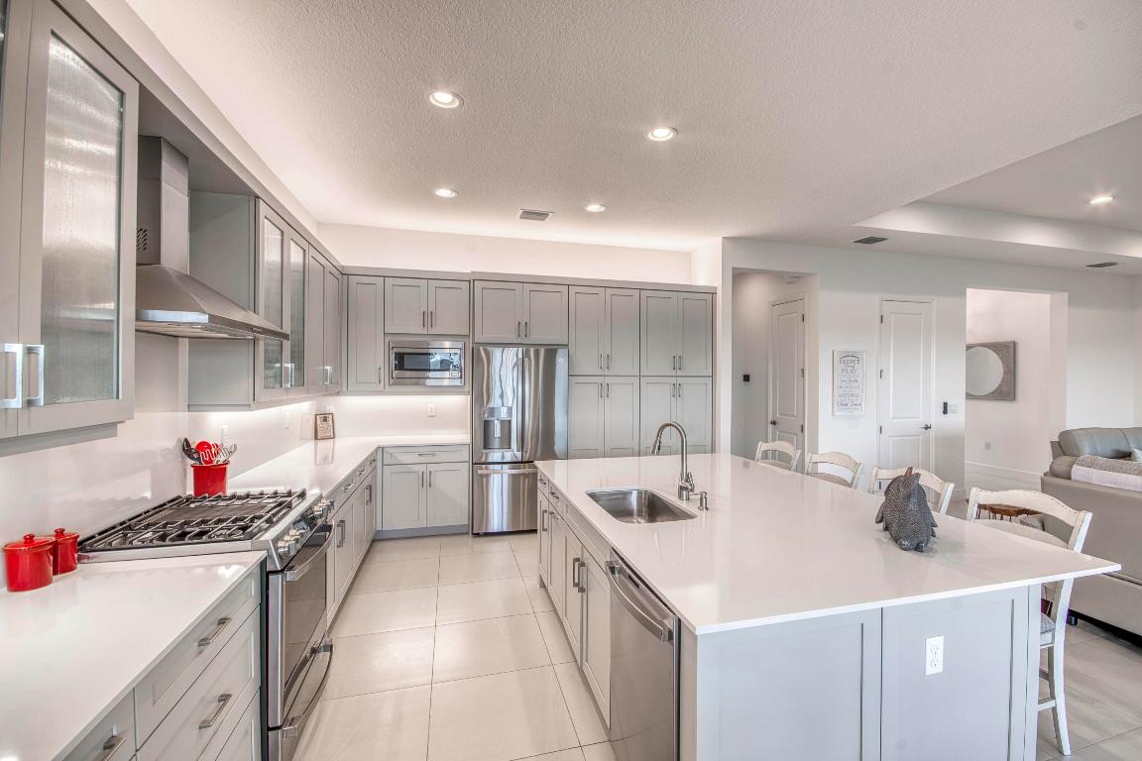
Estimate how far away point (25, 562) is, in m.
1.37
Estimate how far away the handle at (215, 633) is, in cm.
129.9
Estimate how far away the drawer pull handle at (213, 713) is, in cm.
129.8
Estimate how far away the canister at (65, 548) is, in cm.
148.4
